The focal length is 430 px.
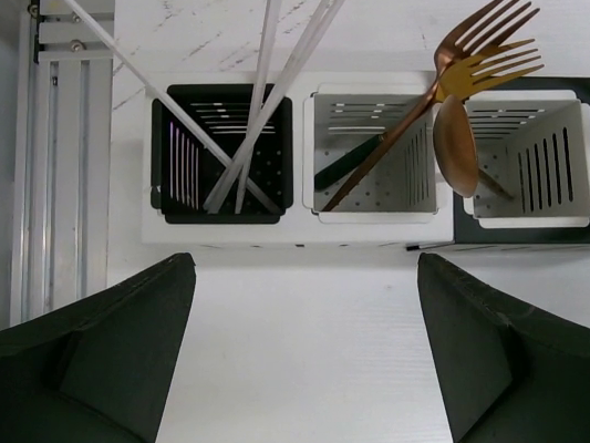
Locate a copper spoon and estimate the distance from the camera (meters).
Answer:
[455, 143], 0.186 meters

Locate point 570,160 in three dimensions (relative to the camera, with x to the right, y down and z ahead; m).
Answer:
(0.179, -0.040, 0.269)

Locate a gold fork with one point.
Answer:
(505, 62)

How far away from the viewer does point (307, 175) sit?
258 millimetres

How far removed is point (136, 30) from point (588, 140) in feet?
1.271

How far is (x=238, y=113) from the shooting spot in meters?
0.297

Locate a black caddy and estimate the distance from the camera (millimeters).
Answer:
(171, 154), 281 millimeters

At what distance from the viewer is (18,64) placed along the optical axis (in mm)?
451

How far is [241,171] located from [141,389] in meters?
0.205

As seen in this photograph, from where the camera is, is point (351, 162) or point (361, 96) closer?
point (361, 96)

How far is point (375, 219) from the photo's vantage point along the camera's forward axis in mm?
255

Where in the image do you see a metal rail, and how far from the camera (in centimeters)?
(57,164), 41.9 centimeters

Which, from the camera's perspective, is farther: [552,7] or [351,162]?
[552,7]

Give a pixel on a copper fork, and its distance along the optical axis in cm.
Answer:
[484,27], 22.7 cm

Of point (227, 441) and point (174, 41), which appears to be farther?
point (174, 41)

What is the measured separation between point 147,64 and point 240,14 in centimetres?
9.9

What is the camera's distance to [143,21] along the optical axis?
41.2 cm

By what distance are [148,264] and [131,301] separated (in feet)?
0.984

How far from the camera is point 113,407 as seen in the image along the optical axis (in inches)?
3.77

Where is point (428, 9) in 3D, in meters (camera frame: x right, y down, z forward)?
(0.129, -0.204, 0.404)

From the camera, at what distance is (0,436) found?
66 mm

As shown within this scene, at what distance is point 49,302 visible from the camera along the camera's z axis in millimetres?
407

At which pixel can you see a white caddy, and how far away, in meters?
(368,193), 0.363 meters
